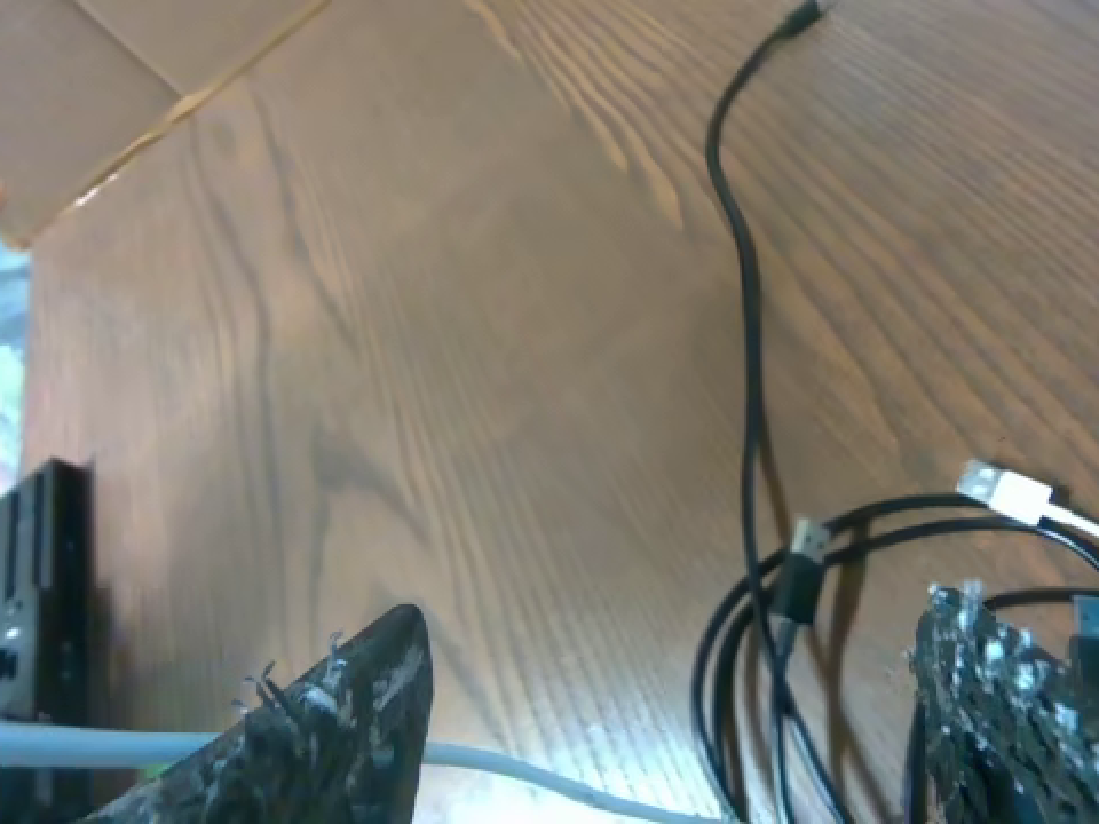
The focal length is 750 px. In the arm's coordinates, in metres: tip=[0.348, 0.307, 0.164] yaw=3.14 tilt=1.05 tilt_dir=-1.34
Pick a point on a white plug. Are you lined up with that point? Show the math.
White plug: at (1006, 486)
Spot straight below the gripper: (860, 801)
Error right in the picture ≈ 0.062 m
Error up in the picture ≈ 0.091 m
Picture right, in the arm's axes = (cos(yaw), sin(yaw)) = (cos(3.14), sin(3.14)) = (-1.000, 0.002)
Picture up, in the arm's axes = (-sin(yaw), cos(yaw)) = (-0.002, -1.000)
Move = error right * picture right + error up * picture up = 0.062 * (-1.000, 0.002) + 0.091 * (-0.002, -1.000) = (-0.062, -0.091) m
Goal = tip + move = (0.348, 0.307) + (-0.062, -0.091) = (0.286, 0.216) m
Distance to move = sqrt((-0.062)^2 + (-0.091)^2) = 0.110 m
Lined up (within 0.02 m)? 0.110 >= 0.02, so no
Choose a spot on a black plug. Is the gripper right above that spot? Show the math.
Black plug: at (804, 550)
Spot straight below the gripper: (860, 801)
Error right in the picture ≈ -0.006 m
Error up in the picture ≈ 0.075 m
Picture right, in the arm's axes = (cos(yaw), sin(yaw)) = (cos(3.14), sin(3.14)) = (-1.000, 0.002)
Picture up, in the arm's axes = (-sin(yaw), cos(yaw)) = (-0.002, -1.000)
Move = error right * picture right + error up * picture up = -0.006 * (-1.000, 0.002) + 0.075 * (-0.002, -1.000) = (0.006, -0.075) m
Goal = tip + move = (0.348, 0.307) + (0.006, -0.075) = (0.354, 0.232) m
Distance to move = sqrt(0.006^2 + (-0.075)^2) = 0.075 m
Lined up (within 0.02 m)? 0.075 >= 0.02, so no
